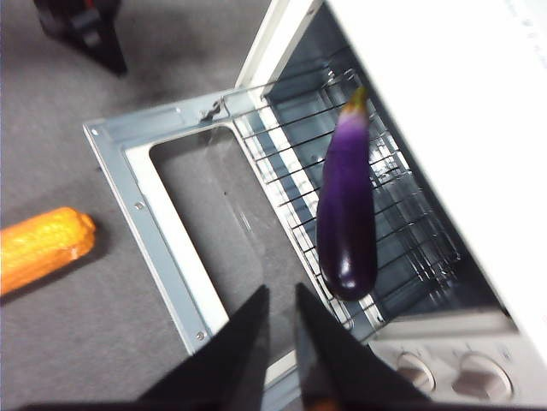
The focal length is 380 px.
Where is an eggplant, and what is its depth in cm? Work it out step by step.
Location: (345, 210)
Endpoints: (319, 195), (372, 193)
Size in pixels = sqrt((372 - 319)^2 + (195 - 193)^2) = 53 px
Real size: about 4.5 cm
Distance from the camera = focal length * real size / size in pixels = 380 * 4.5 / 53 = 32.3 cm
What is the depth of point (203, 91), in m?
0.441
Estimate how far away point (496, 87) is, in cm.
29.9
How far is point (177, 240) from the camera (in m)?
0.346
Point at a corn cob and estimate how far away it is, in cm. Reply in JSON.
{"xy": [43, 247], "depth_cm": 29.5}
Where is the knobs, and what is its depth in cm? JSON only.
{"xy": [416, 372], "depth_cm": 32.6}
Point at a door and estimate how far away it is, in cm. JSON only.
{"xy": [161, 248], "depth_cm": 33.4}
